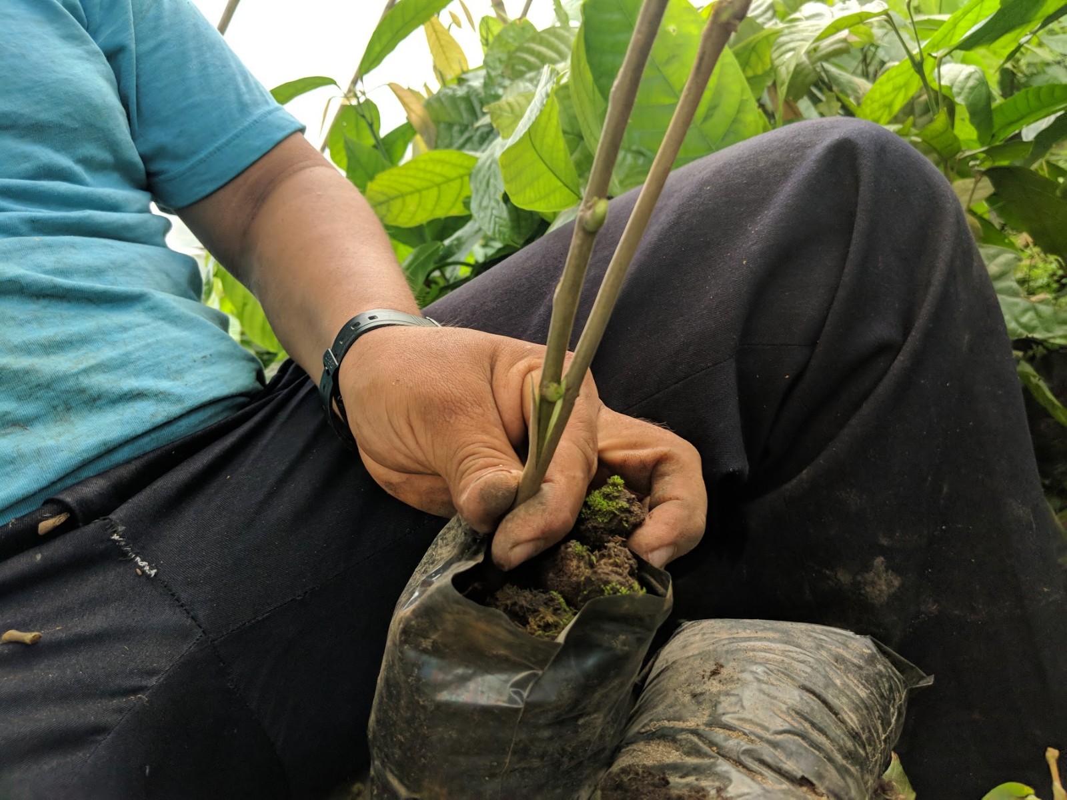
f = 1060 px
distance camera to the wristwatch @ (343, 349) (centimeters):
54.5
the point at (160, 585) to the wristwatch @ (343, 349) straight line (centimeters):
14.5
camera-nearest of the point at (743, 374) and the point at (133, 20):
point at (743, 374)
point-to-point distance the point at (743, 374)–the point at (1021, 553) (centimeters):
15.5
estimated depth of the point at (1021, 553) (centimeters):
49.8
the point at (160, 585) range from camera (centimeters):
49.8
